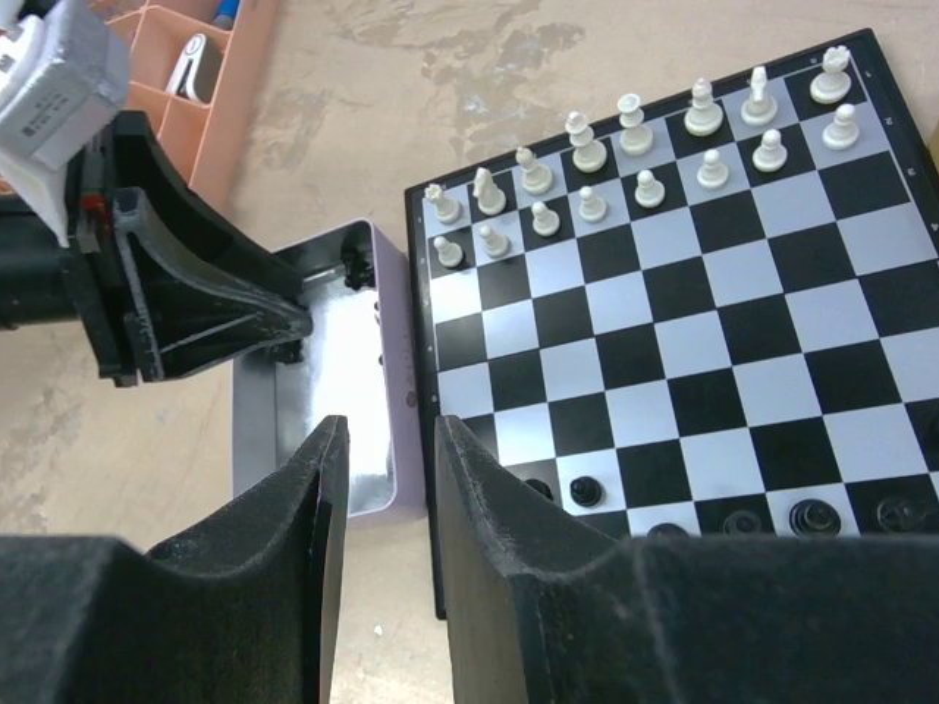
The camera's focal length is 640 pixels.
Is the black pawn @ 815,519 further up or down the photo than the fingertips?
down
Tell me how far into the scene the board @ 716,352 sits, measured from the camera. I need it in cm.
32.3 centimeters
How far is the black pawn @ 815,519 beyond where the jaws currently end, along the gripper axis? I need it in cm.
3.7 centimeters
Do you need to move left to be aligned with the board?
nope
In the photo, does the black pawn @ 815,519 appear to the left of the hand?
nope
